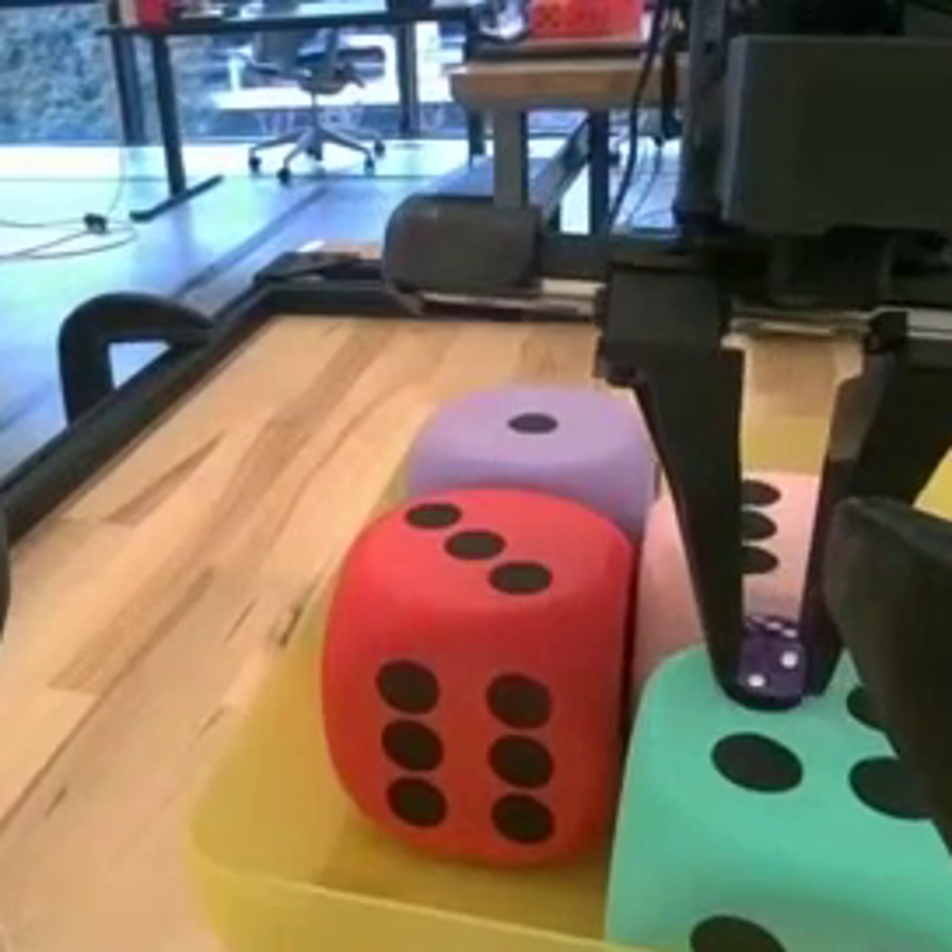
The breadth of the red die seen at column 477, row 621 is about 77 millimeters.
